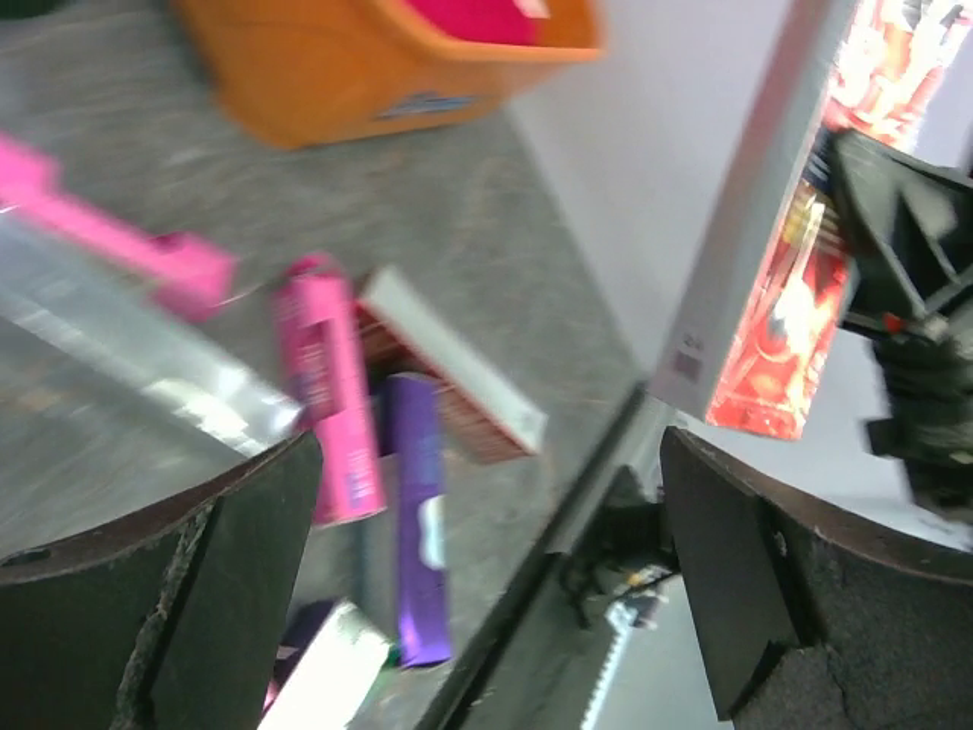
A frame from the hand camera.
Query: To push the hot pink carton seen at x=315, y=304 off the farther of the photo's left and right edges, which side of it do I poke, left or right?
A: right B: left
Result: B
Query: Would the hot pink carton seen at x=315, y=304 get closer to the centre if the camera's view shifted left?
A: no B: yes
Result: B
